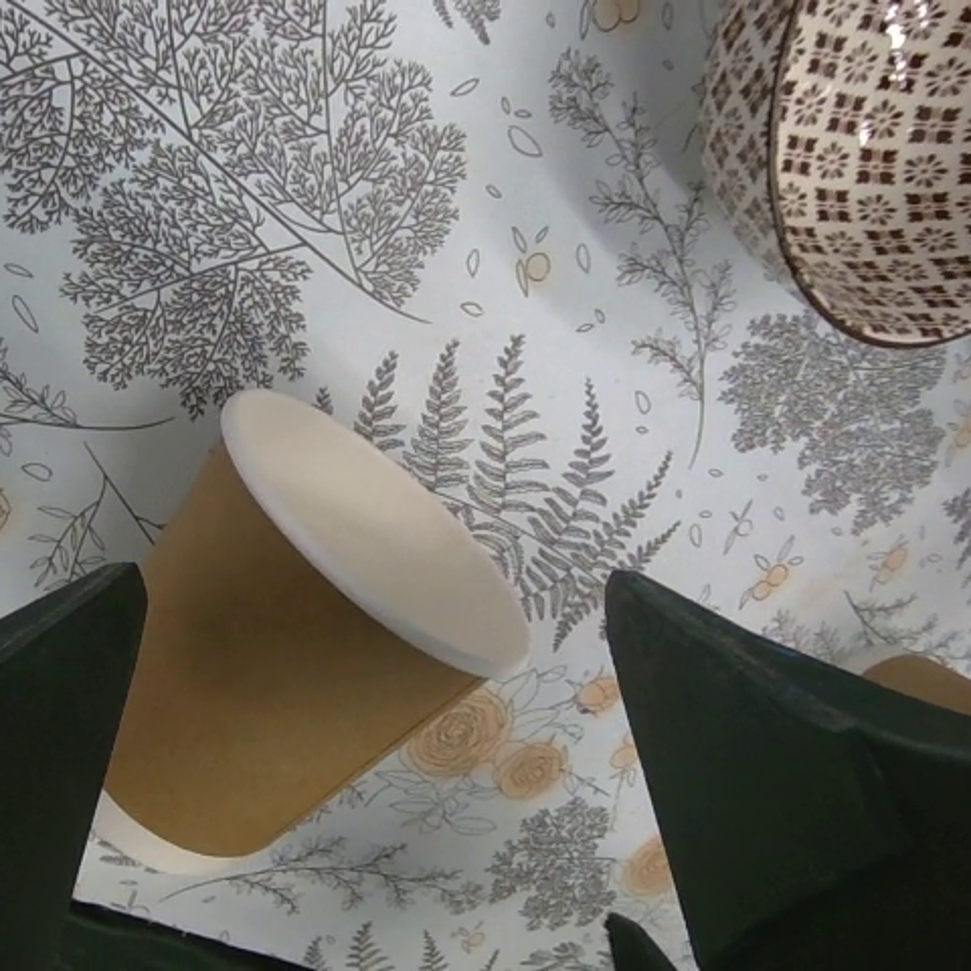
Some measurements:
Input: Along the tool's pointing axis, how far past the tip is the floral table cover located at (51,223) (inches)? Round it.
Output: 3 inches
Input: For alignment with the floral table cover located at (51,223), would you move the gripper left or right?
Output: left
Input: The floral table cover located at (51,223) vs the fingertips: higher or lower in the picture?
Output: higher
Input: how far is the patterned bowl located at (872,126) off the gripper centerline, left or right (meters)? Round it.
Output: 0.14 meters right
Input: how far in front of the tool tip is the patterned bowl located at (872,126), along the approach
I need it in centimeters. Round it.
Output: 14 centimeters
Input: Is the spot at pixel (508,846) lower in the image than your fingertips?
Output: yes
